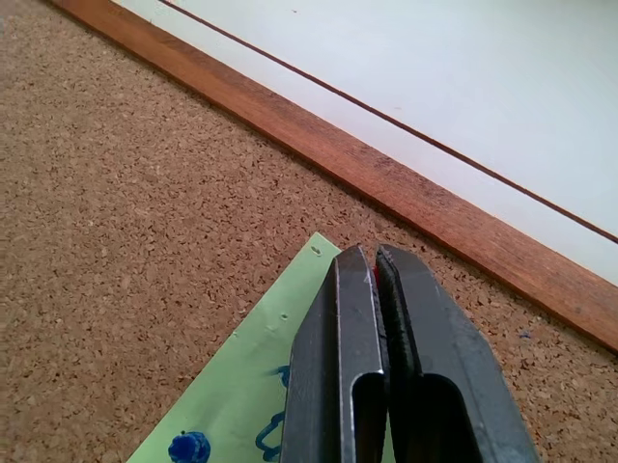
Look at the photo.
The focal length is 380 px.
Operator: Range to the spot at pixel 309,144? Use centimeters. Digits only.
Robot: 13.4
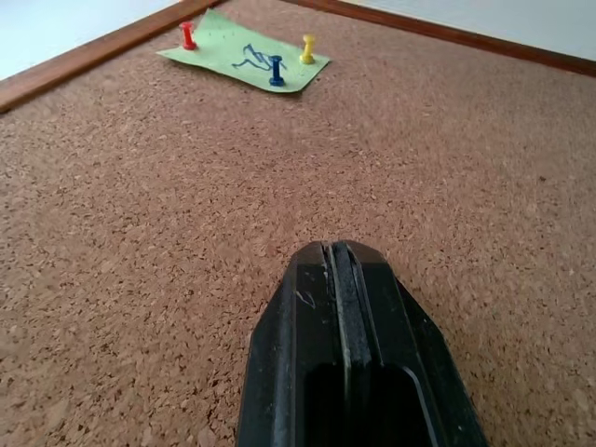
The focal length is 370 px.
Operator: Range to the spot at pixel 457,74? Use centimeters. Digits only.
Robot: 20.2
